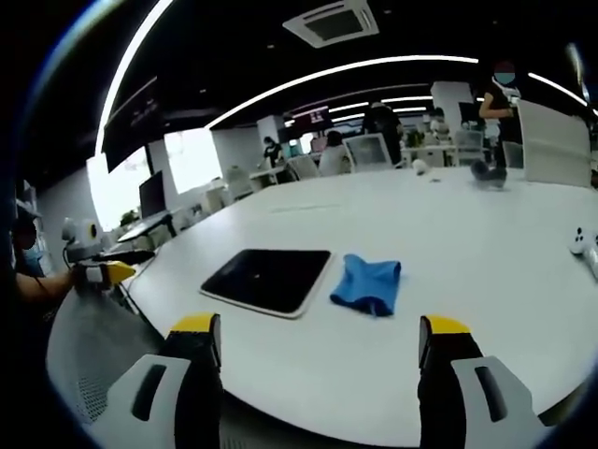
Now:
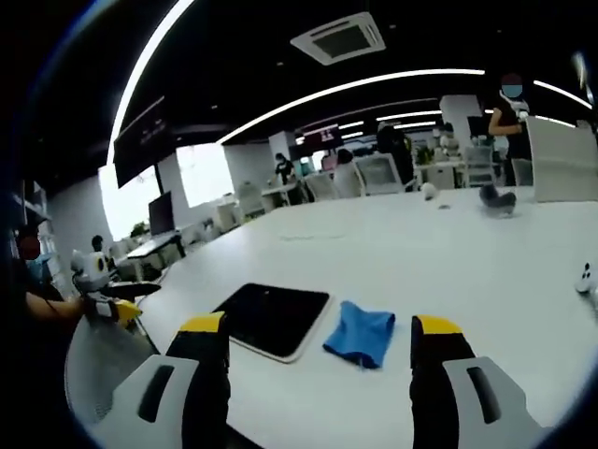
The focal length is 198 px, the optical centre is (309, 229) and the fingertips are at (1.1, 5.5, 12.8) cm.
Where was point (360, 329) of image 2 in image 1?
[366, 279]
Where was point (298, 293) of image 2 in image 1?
[298, 253]
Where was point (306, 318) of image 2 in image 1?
[307, 276]
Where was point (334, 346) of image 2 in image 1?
[341, 295]
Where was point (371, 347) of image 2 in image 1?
[381, 293]
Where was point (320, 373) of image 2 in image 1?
[327, 325]
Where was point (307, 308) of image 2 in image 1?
[308, 266]
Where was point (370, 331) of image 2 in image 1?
[377, 280]
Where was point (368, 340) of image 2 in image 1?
[376, 288]
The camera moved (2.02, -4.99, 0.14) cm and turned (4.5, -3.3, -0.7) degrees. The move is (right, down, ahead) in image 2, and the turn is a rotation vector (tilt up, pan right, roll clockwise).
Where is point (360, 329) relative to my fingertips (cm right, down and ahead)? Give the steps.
Same point in image 1: (366, 279)
Lens distortion: too large to triangulate
Depth by eye ≈ 23.6 cm
Right of the camera ≈ 6.8 cm
Down from the camera ≈ 13.6 cm
Offset = (right, down, depth) - fingertips = (6.8, 13.6, 23.6) - (1.1, 5.5, 12.8) = (5.7, 8.1, 10.8) cm
Between the fingers? no
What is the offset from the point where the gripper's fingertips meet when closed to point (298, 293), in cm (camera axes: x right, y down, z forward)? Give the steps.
Same point in image 1: (298, 253)
Lens distortion: too large to triangulate
Depth by eye ≈ 38.2 cm
Right of the camera ≈ -2.3 cm
Down from the camera ≈ 12.8 cm
Offset = (right, down, depth) - fingertips = (-2.3, 12.8, 38.2) - (1.1, 5.5, 12.8) = (-3.4, 7.3, 25.4) cm
Between the fingers? no
